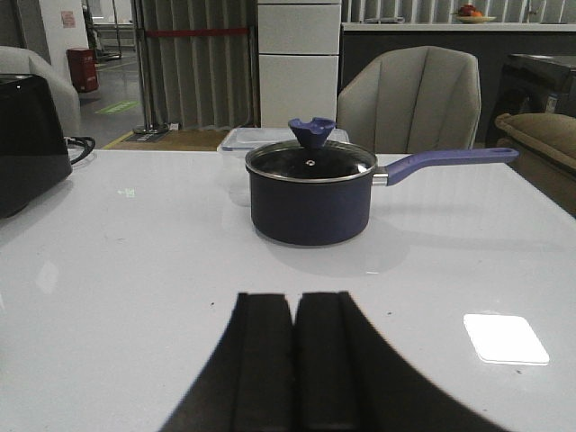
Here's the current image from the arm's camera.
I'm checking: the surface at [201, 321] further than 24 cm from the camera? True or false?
True.
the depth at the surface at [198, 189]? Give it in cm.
Its depth is about 75.4 cm.
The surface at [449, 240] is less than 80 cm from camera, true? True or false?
True.
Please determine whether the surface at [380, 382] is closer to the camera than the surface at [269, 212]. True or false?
True.
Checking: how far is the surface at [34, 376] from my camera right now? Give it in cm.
The surface at [34, 376] sits about 35.6 cm away.
